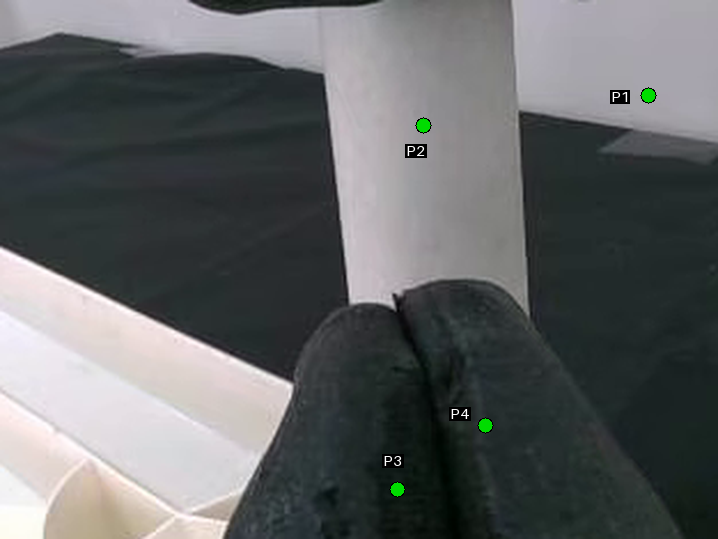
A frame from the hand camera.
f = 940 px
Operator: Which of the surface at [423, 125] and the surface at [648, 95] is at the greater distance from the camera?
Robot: the surface at [648, 95]
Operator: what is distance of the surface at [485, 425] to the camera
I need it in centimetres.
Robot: 6.9 cm
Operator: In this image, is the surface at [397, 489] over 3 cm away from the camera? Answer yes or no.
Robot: yes
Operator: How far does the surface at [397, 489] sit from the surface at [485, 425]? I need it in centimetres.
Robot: 0.9 cm
